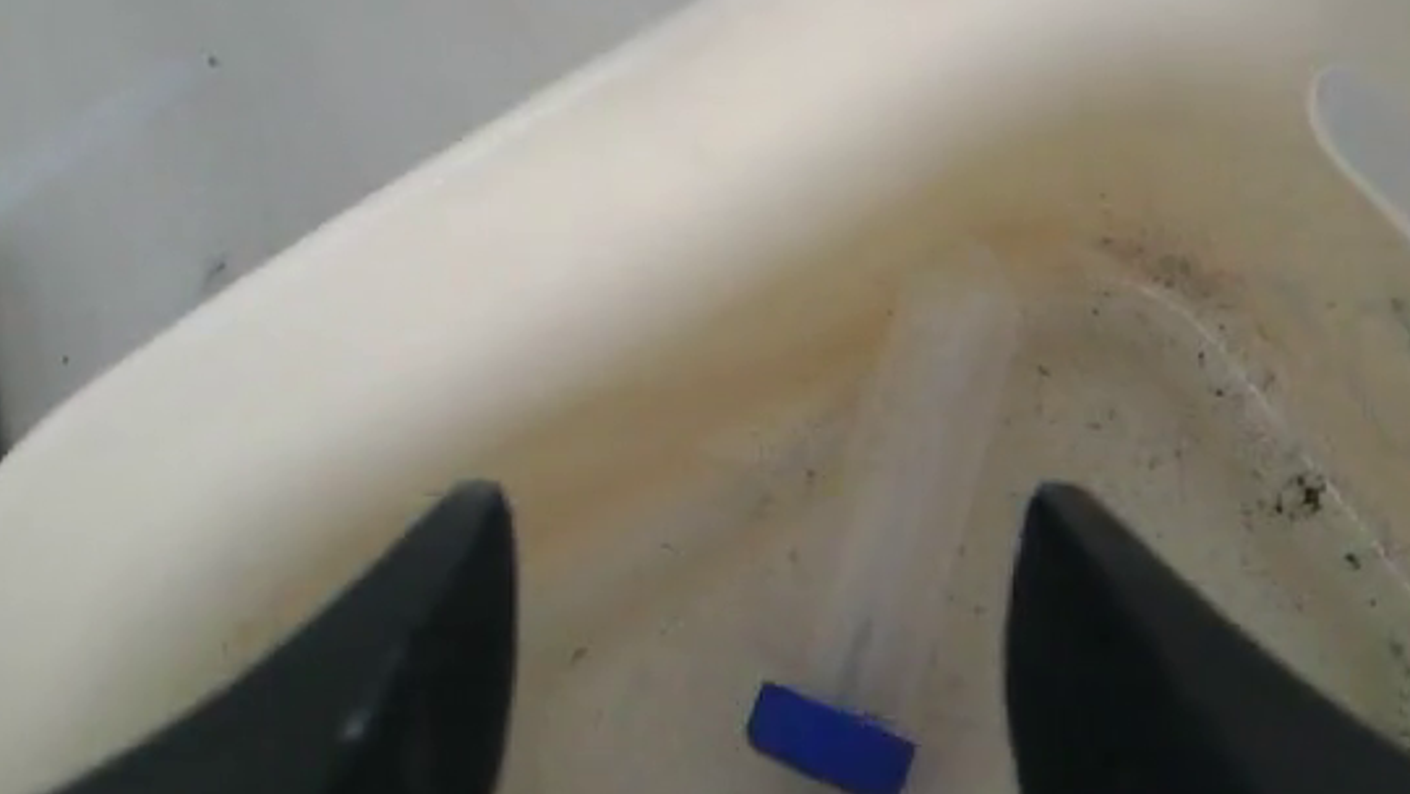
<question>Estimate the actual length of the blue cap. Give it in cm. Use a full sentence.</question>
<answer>The actual length of the blue cap is close to 3.7 cm.</answer>
